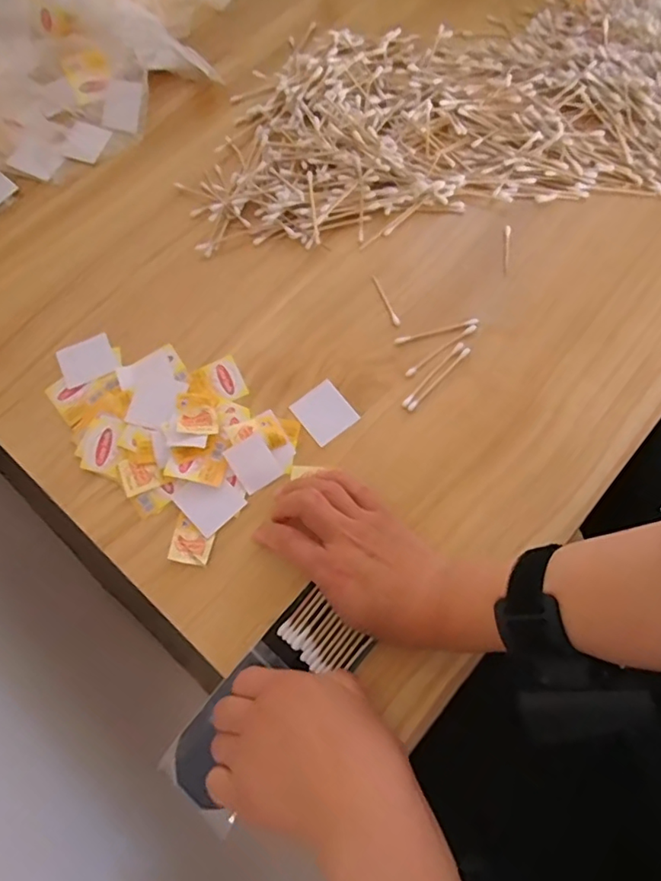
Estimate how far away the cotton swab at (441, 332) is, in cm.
43.8
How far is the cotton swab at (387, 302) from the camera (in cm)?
45.0
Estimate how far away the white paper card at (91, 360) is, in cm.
44.7
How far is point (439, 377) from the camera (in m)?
0.42
